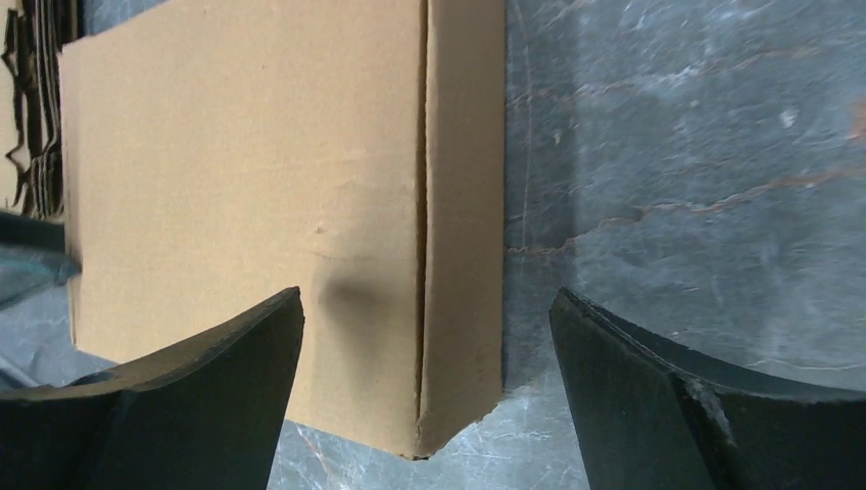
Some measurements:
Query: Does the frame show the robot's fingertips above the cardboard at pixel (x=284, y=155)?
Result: no
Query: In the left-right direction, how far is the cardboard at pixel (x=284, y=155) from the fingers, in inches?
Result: left 2.1 inches
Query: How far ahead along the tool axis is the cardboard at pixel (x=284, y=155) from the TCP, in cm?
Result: 5.1 centimetres
